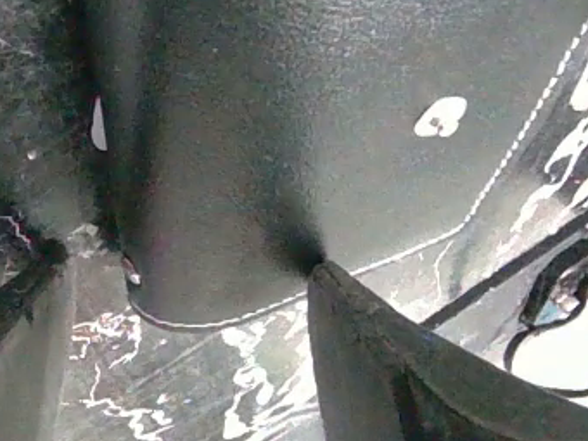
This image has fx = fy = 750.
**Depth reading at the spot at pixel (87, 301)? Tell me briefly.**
The depth is 16.1 cm.

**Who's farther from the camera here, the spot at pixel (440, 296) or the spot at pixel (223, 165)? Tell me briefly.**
The spot at pixel (440, 296) is further away.

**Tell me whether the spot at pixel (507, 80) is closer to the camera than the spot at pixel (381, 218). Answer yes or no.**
Yes.

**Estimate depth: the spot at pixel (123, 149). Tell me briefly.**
About 11.3 cm.

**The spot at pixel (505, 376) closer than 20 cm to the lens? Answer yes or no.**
Yes.

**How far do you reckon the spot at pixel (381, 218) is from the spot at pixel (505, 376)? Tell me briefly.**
5.9 cm

